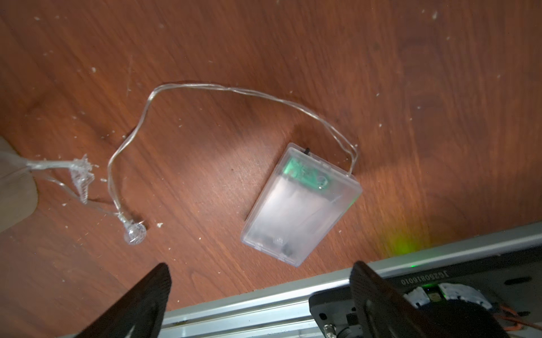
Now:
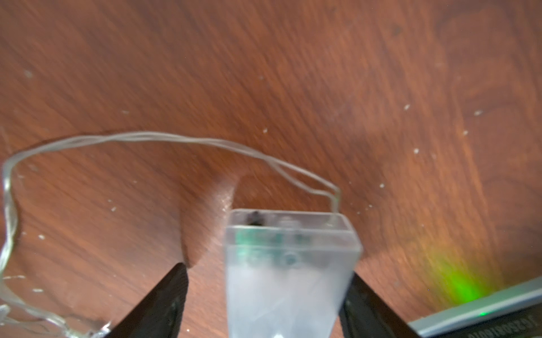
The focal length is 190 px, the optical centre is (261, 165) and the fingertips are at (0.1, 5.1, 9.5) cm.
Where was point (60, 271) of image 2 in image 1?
[126, 168]
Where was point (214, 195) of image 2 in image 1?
[249, 130]
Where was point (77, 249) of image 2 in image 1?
[144, 152]
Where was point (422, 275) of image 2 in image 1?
[375, 223]
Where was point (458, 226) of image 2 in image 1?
[402, 187]
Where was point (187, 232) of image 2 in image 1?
[223, 154]
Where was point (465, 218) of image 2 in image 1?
[406, 182]
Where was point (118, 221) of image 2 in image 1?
[180, 136]
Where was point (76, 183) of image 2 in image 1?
[163, 102]
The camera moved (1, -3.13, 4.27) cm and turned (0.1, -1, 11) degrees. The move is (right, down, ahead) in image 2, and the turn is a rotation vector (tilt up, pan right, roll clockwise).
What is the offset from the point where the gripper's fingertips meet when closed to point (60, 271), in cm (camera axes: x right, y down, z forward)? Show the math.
Match in image 1: (126, 168)
Lens distortion: small, but non-square pixels can throw off triangulation
Depth: about 9.9 cm
Right of the camera: about -10.5 cm
Down from the camera: about 5.2 cm
Offset = (right, down, depth) - fingertips = (-10.5, 5.2, 9.9) - (0.1, 5.1, 9.5) = (-10.6, 0.1, 0.4) cm
Between the fingers? no
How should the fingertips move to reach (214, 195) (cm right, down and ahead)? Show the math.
Match in image 1: (249, 130)
Lens distortion: small, but non-square pixels can throw off triangulation
Depth: about 8.0 cm
Right of the camera = (x - centre x) * depth / focal length = (214 - 261) * 8.0 / 190 = -2.0 cm
Down from the camera = (y - centre y) * depth / focal length = (195 - 165) * 8.0 / 190 = 1.3 cm
Offset = (right, down, depth) - fingertips = (-2.0, 1.3, 8.0) - (0.1, 5.1, 9.5) = (-2.1, -3.8, -1.5) cm
Between the fingers? no
